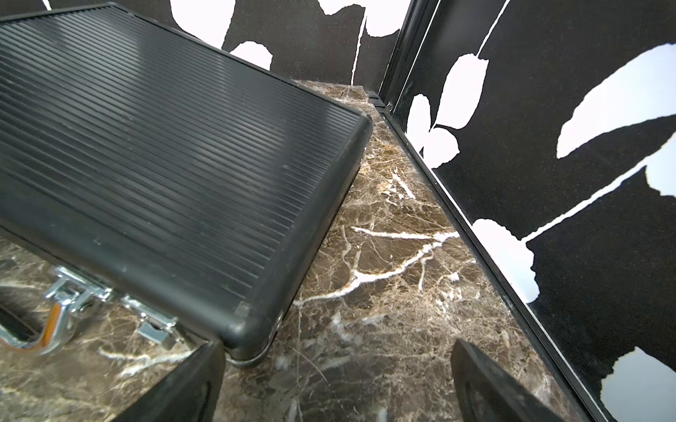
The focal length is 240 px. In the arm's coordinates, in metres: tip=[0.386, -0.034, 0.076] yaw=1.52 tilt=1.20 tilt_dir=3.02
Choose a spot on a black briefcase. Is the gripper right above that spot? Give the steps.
Black briefcase: at (164, 146)
Spot straight below the gripper: (316, 379)
Offset right in the image ≈ -0.107 m
Offset up in the image ≈ 0.097 m
Image right, in the arm's axes = (cos(yaw), sin(yaw)) = (cos(1.52), sin(1.52)) = (0.051, 0.999)
Image up, in the arm's axes = (-sin(yaw), cos(yaw)) = (-0.999, 0.051)
Move = offset right × image right + offset up × image up = -0.107 × (0.051, 0.999) + 0.097 × (-0.999, 0.051) = (-0.102, -0.102) m
Target = tip + move = (0.386, -0.034) + (-0.102, -0.102) = (0.284, -0.136) m
Distance to move = √((-0.102)² + (-0.102)²) = 0.144 m
Lined up (within 0.02 m)? 0.144 ≥ 0.02, so no
